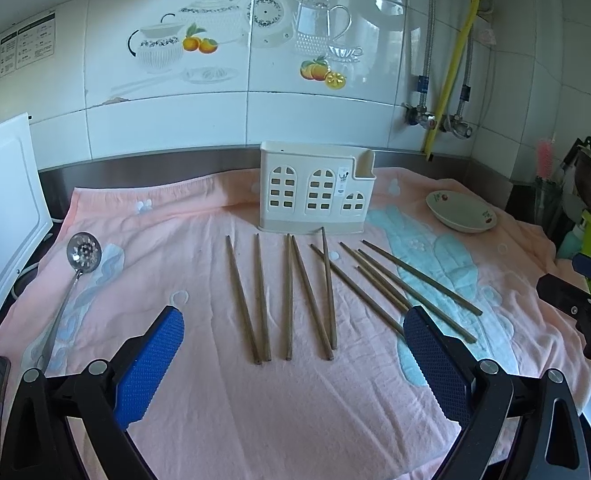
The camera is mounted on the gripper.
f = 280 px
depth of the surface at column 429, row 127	523 millimetres.
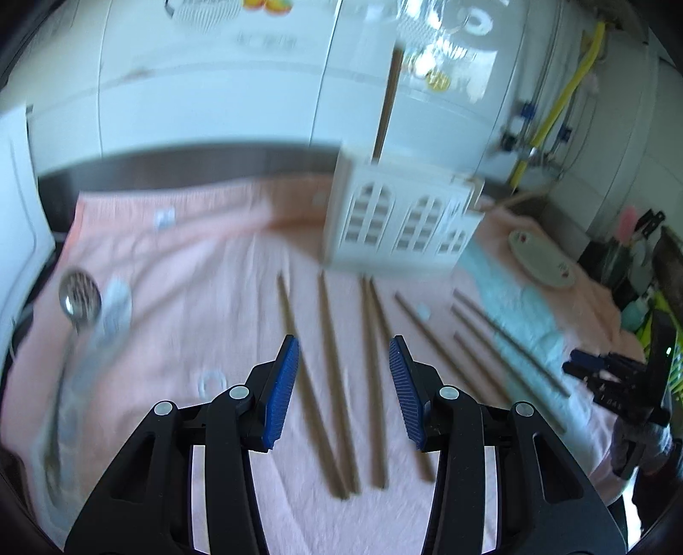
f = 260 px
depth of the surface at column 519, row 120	377 millimetres.
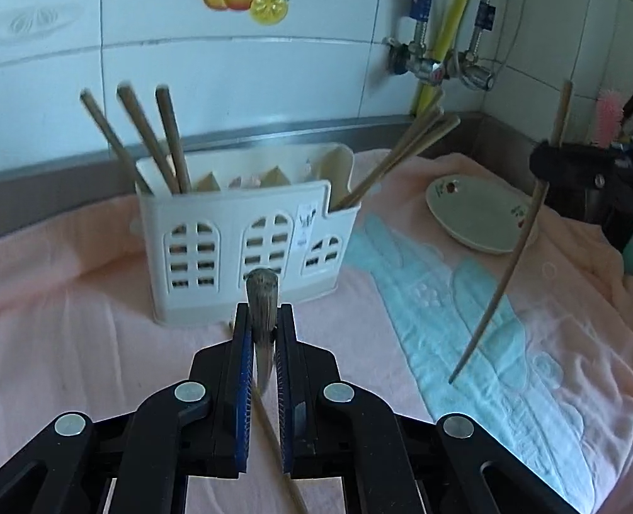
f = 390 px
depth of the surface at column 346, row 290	421 millimetres.
